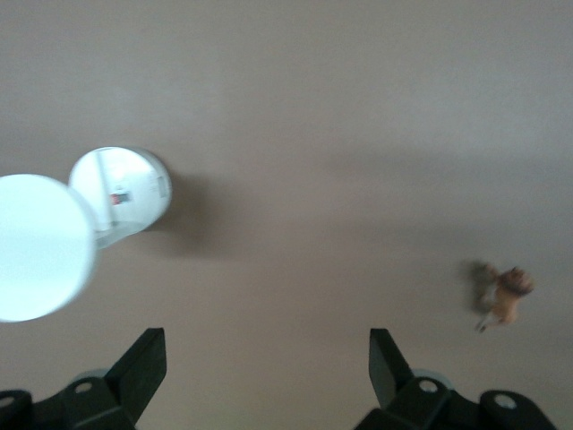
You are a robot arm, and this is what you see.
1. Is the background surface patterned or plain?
The surface is plain, with only soft shadows and shading on it.
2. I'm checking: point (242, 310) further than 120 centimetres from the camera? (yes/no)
no
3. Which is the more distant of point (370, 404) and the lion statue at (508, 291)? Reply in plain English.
Between point (370, 404) and the lion statue at (508, 291), the more distant from the lens is point (370, 404).
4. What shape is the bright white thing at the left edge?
It is round, like a flat disc.
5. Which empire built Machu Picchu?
Machu Picchu was built by the Inca Empire.
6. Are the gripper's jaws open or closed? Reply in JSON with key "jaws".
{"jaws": "open"}
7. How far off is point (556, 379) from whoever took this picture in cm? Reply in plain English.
As far as I can tell, point (556, 379) is 58.3 centimetres from the camera.
